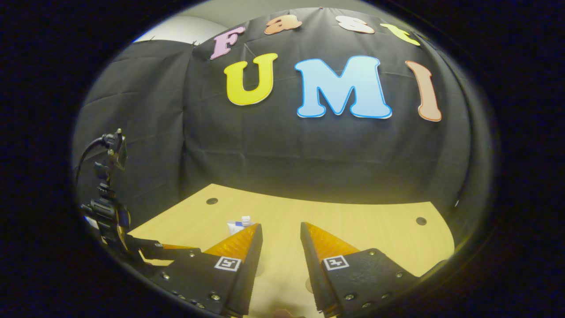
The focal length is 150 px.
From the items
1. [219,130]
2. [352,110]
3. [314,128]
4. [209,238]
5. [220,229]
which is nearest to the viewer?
[209,238]

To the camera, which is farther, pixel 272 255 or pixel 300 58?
pixel 300 58

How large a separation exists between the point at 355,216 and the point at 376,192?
0.159 m

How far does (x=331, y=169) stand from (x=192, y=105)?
0.862 m

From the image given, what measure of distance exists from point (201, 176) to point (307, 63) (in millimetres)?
899

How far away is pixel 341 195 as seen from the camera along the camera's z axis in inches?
21.40

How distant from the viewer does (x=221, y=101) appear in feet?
2.011

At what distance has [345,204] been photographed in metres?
0.496

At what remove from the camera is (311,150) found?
0.551 metres

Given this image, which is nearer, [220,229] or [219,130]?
[220,229]

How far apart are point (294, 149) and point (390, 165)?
1.297ft

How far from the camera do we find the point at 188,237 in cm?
30.0

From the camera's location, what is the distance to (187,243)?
0.277 m

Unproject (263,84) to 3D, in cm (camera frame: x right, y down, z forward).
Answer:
(-8.6, -39.7, 53.9)

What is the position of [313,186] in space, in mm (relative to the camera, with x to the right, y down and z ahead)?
(128, 114, 588)

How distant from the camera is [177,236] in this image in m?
0.291

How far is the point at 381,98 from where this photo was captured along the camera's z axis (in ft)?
1.222

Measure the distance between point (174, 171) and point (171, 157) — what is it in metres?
0.100

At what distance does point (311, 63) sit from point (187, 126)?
0.795 meters

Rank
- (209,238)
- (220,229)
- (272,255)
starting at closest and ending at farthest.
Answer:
(272,255), (209,238), (220,229)

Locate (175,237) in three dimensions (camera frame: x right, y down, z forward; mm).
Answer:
(-333, 261, 281)

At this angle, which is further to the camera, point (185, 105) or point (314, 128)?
point (185, 105)

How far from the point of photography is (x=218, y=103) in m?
0.620
